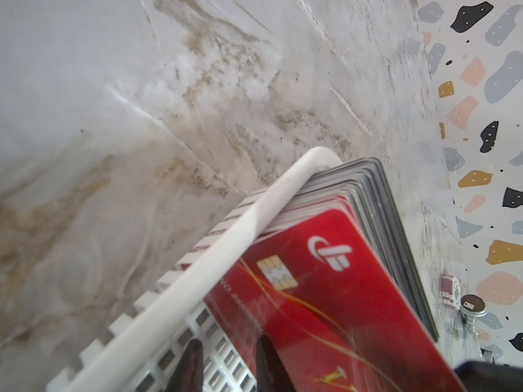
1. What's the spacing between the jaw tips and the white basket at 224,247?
That's about 51 millimeters.
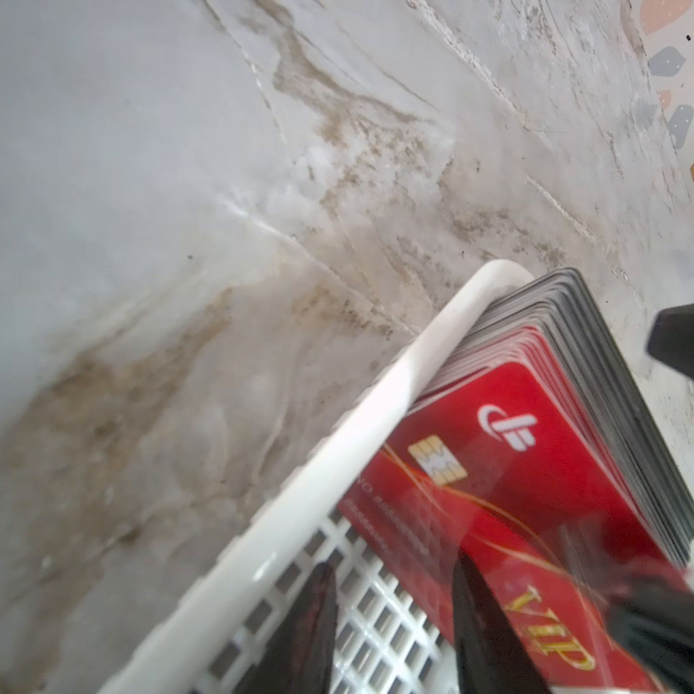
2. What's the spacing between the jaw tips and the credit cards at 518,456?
That's about 43 millimeters.
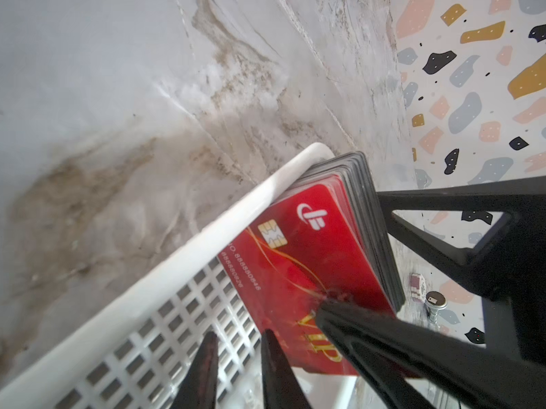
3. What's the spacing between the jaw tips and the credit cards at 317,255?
That's about 46 millimeters.
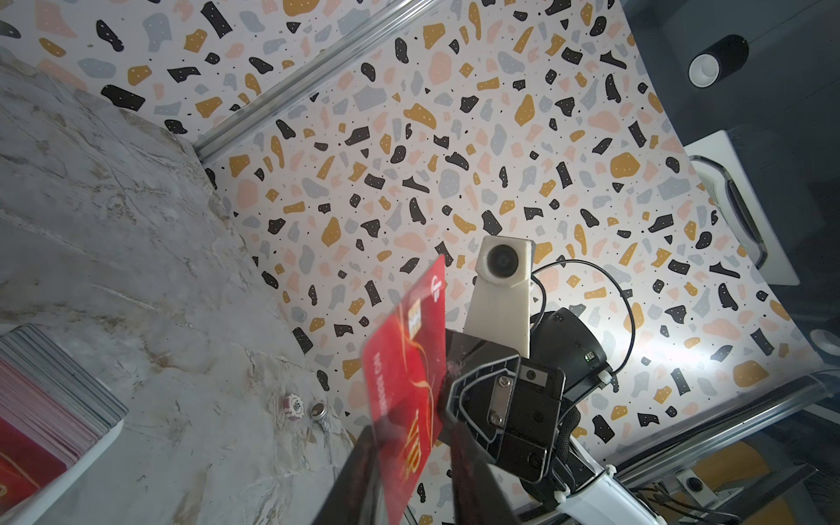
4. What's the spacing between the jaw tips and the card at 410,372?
That's about 20 millimeters.
